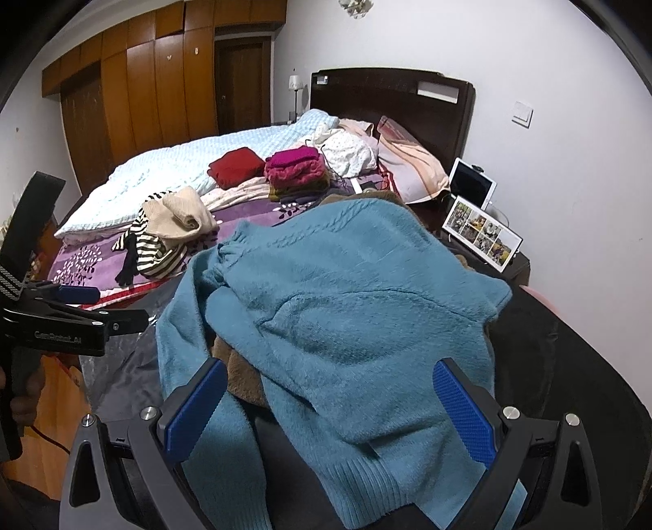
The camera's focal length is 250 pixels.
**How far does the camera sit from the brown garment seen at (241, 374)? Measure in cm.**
It's 21.0 cm away.

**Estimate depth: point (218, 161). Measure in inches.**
I'd estimate 42.4 in.

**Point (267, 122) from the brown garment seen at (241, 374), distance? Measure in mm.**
roughly 4224 mm

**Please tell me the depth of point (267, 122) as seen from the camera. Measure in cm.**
I'd estimate 333.4 cm.

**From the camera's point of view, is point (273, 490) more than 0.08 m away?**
yes

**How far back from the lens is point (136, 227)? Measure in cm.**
73.5 cm from the camera.

